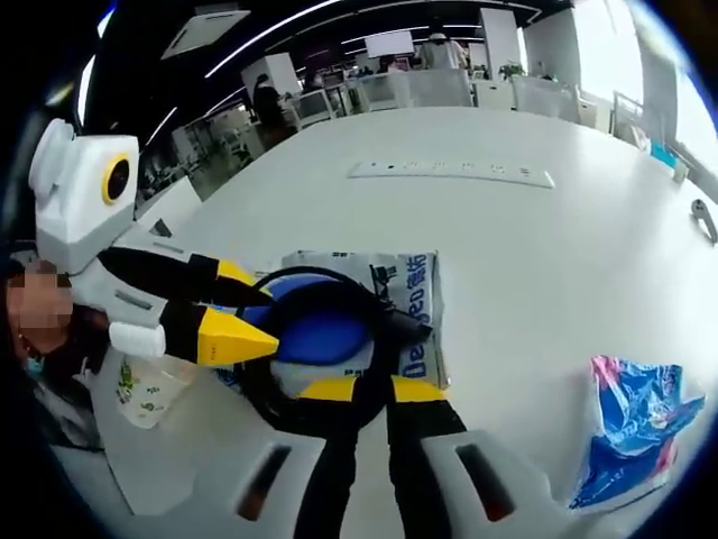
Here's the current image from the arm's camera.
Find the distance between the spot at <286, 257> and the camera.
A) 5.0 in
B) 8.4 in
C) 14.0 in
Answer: B
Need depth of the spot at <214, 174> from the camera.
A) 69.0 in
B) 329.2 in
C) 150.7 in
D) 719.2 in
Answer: C
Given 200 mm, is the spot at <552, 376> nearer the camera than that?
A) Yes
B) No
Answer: A
